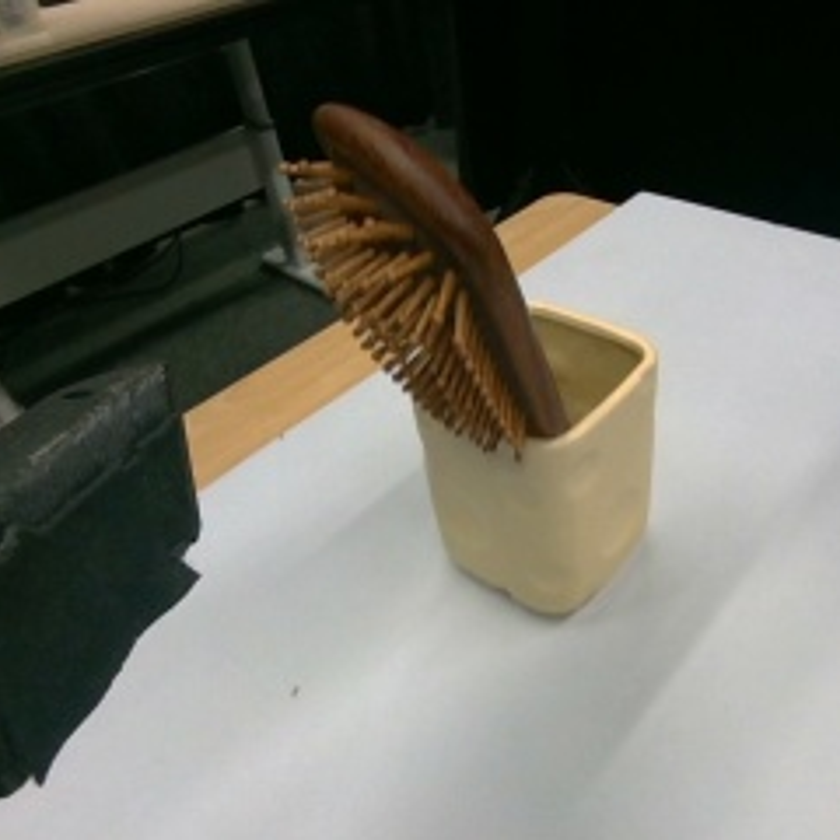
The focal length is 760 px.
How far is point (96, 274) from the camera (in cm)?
201.4
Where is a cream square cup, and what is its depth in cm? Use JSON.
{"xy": [544, 512], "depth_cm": 29.4}
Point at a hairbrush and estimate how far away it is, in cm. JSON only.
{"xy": [404, 246], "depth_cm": 22.6}
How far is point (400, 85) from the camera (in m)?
2.414
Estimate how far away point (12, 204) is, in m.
1.737
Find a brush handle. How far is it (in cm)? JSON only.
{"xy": [404, 176], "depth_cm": 20.8}
